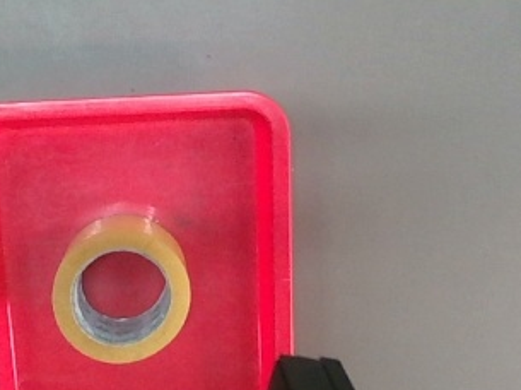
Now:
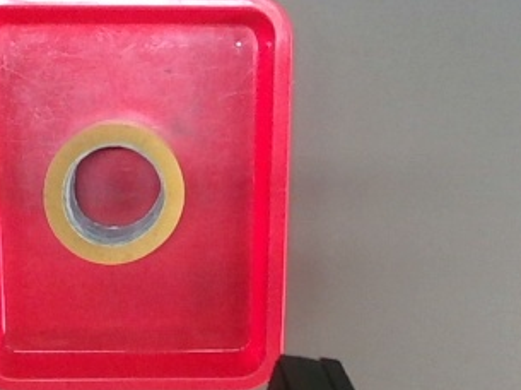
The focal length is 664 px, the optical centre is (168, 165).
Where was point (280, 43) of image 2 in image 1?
[278, 136]
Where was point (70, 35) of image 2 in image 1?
[70, 136]
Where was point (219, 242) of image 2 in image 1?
[227, 329]
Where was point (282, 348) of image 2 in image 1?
out of view
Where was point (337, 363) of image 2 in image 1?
on the gripper
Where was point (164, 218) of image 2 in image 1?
[172, 316]
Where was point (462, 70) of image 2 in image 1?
[459, 151]
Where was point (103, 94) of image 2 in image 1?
[105, 193]
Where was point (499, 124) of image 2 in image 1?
[499, 201]
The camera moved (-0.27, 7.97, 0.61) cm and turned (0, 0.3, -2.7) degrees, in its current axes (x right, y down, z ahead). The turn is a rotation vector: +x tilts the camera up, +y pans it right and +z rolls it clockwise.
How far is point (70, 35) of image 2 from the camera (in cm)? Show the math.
In image 1: (70, 136)
Lens distortion: small
Corrected for the turn = (70, 136) rotated by (0, -0.3, 2.7) degrees = (68, 131)
Shift in y = 131 - 35 = 96 px
Pixels from centre = 131 - 165 = -34 px
Depth = (focal length * move down - pixels from centre * move ahead) / shift = (664 * 7.97 - (-34) * 0.61) / 96 = (5292.08 - (-20.74)) / 96 = 5312.82 / 96 = 55.3 cm
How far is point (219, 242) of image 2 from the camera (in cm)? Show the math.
In image 1: (227, 329)
Lens distortion: small
Corrected for the turn = (227, 329) rotated by (0, -0.3, 2.7) degrees = (216, 331)
Shift in y = 331 - 242 = 89 px
Pixels from centre = 331 - 165 = 166 px
Depth = (focal length * move down - pixels from centre * move ahead) / shift = (664 * 7.97 - 166 * 0.61) / 89 = (5292.08 - 101.26) / 89 = 5190.82 / 89 = 58.3 cm
